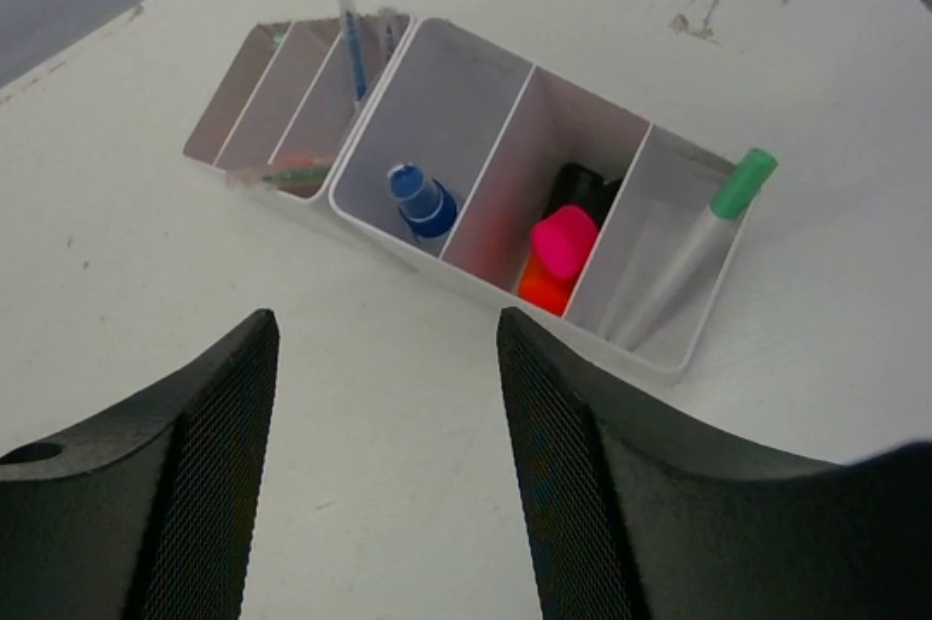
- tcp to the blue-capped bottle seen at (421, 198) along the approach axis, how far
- roughly 10.1cm
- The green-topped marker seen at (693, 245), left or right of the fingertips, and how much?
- 12.7cm to the right
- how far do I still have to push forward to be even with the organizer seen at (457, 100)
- roughly 16.3cm
